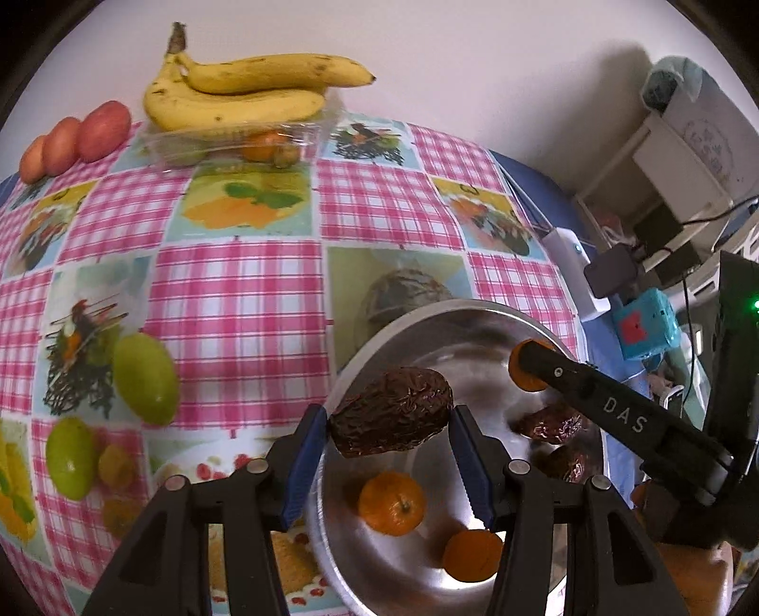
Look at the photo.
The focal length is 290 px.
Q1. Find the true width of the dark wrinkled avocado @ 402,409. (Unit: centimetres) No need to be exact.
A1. about 3 cm

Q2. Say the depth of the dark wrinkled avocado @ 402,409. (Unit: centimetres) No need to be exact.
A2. about 11 cm

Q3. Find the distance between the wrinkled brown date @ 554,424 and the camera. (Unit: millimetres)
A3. about 184 mm

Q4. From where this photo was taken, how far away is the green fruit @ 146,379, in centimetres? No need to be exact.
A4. about 11 cm

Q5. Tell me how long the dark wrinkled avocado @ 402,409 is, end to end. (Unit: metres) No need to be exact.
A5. about 0.05 m

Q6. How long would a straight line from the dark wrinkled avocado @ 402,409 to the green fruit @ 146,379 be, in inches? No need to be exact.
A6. about 5 in

